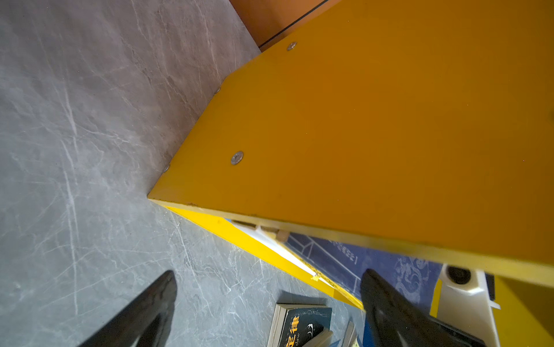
Q: quick q: the side panel near x=359, y=120 under 60 millimetres from the cam? Answer in JSON.
A: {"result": false}
Q: Could you estimate how far the point at x=237, y=233 is from the camera (millimetres)? Answer in JSON.
A: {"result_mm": 290}
Q: Tell me the distance from the camera to the point at x=259, y=334. I need it in millimetres. Answer in JSON.
A: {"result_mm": 327}
Q: In this picture, how far from the camera is the point at x=96, y=43 (millimetres)? Answer in JSON.
A: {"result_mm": 191}
Q: Check whether the point at x=122, y=322 lies at a greater depth than the point at x=270, y=332. Answer in JSON.
A: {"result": false}
Q: Estimate depth: the point at x=438, y=282. I need it in millimetres. Answer in JSON.
A: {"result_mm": 229}
